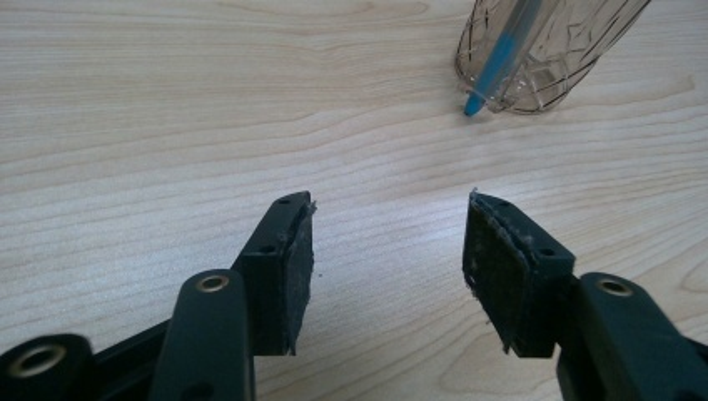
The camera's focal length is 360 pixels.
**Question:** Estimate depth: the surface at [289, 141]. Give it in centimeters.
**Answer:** I'd estimate 16.7 cm.

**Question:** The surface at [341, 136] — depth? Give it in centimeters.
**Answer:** About 17.5 cm.

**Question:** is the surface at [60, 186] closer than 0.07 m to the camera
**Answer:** No

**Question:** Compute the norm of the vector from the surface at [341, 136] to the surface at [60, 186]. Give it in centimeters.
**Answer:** About 11.4 cm apart.

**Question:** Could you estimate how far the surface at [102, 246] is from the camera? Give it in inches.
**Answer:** It's roughly 5.0 in from the lens.

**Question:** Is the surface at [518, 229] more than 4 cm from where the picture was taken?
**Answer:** Yes

